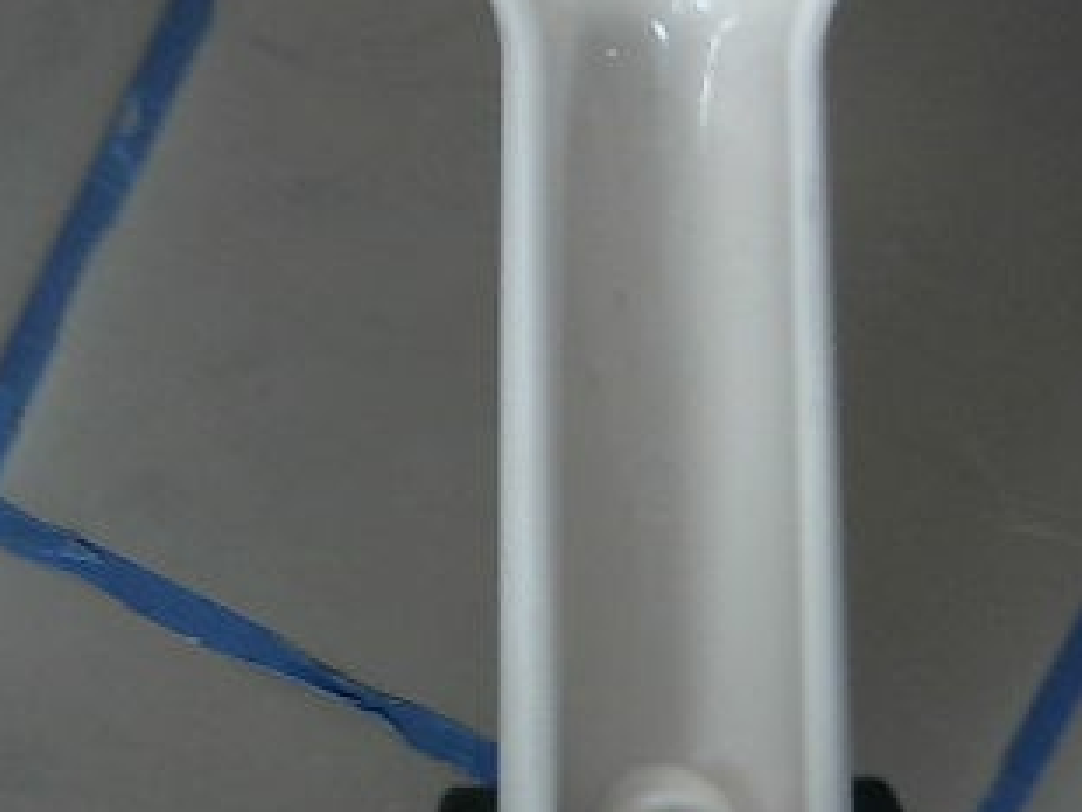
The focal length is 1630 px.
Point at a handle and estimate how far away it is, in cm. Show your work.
Location: (674, 512)
Edges: (506, 528), (835, 522)
Apparent size = sqrt((835 - 506)^2 + (528 - 522)^2) = 329 px
Physical size: about 3.0 cm
Depth = focal length * physical size / apparent size = 1630 * 3.0 / 329 = 14.9 cm
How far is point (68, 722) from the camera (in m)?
0.36
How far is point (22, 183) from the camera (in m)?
0.35
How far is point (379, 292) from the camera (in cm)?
35.3
